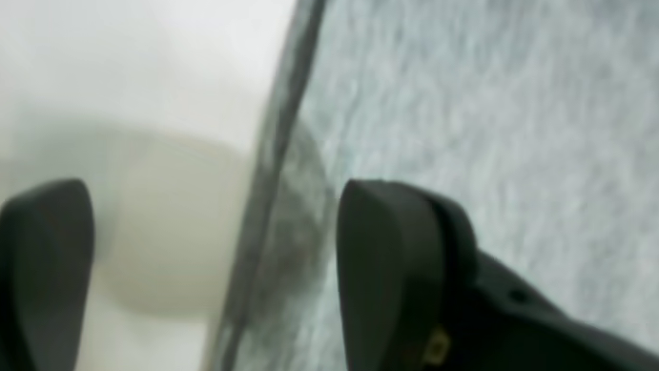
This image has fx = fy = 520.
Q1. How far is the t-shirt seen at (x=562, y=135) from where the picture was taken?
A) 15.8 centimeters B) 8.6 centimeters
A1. A

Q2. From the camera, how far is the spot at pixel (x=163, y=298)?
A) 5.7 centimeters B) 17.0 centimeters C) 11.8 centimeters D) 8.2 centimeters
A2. C

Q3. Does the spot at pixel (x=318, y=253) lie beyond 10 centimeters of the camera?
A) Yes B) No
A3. A

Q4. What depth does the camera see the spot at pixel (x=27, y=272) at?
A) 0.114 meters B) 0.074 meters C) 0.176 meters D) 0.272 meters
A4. B

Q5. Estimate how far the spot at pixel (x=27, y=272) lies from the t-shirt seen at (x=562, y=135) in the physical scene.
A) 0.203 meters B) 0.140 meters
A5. B

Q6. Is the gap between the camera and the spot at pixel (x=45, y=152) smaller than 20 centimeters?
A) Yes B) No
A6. A

